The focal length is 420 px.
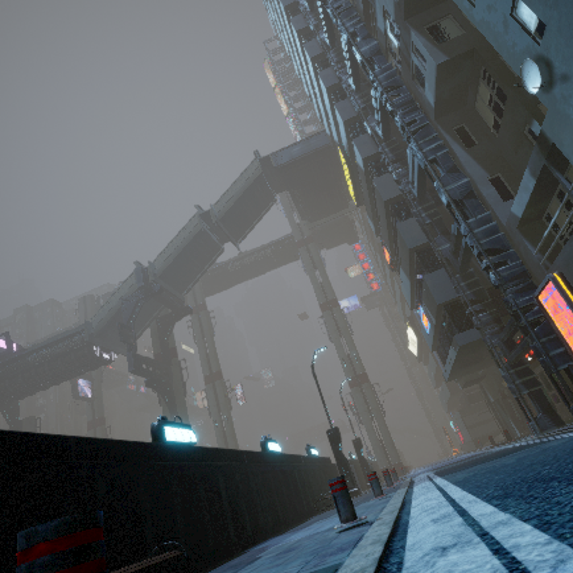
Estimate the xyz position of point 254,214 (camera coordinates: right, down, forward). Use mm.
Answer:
(-3043, -6948, 40123)

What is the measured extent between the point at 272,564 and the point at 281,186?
3873 centimetres

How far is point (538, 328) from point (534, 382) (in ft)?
15.7

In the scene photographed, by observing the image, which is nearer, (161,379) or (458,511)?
(458,511)

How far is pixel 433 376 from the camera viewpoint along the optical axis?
47908mm

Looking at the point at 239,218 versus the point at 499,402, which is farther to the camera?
the point at 239,218

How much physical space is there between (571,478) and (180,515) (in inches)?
220

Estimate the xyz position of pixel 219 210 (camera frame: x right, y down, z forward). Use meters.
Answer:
(-5.85, -6.78, 37.16)

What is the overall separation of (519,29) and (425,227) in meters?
9.27

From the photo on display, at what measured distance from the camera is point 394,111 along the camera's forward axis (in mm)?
16410

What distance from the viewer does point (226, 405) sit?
47.1 metres

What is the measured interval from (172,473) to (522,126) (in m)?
15.6

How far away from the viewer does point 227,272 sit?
56.2 m

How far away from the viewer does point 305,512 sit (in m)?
13.2

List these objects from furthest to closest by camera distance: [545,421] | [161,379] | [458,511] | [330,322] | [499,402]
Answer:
[330,322] → [161,379] → [499,402] → [545,421] → [458,511]

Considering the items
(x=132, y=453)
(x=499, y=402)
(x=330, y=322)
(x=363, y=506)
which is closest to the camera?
(x=132, y=453)

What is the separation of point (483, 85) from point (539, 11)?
7422mm

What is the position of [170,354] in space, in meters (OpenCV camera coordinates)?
(-10.57, 6.16, 39.13)

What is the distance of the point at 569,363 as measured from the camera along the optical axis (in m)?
11.4

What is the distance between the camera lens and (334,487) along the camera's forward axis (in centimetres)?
563

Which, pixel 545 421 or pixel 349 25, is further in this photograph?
pixel 349 25

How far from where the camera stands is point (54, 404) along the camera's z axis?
76.4 meters

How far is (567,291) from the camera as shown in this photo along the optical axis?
33.3 feet
